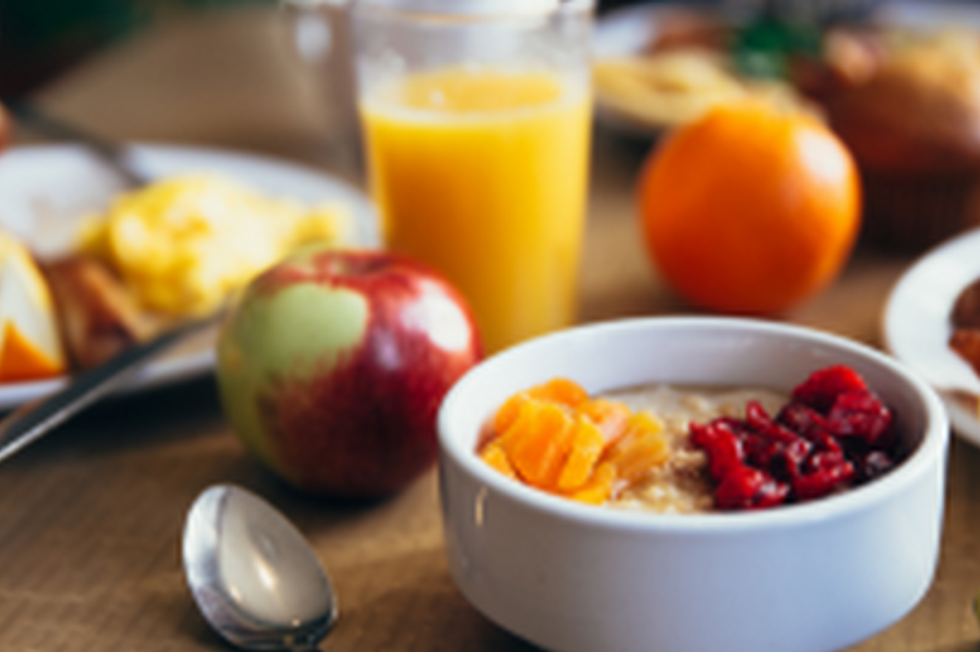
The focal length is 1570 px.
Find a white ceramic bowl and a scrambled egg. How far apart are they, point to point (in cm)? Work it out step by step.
White ceramic bowl: pixel (689, 559), depth ~ 35.6 cm
Scrambled egg: pixel (203, 239), depth ~ 59.7 cm
Gap across the image ~ 18.0 cm
Depth gap = 59.7 - 35.6 = 24.1 cm
Distance = sqrt(gap across the image**2 + depth gap**2) = sqrt(18.0**2 + 24.1**2) = 30.1 cm
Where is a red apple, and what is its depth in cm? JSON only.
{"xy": [343, 369], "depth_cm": 44.6}
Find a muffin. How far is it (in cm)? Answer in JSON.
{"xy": [933, 143], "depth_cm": 60.4}
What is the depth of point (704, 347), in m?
0.435
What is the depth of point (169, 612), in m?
0.421
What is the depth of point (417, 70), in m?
0.552
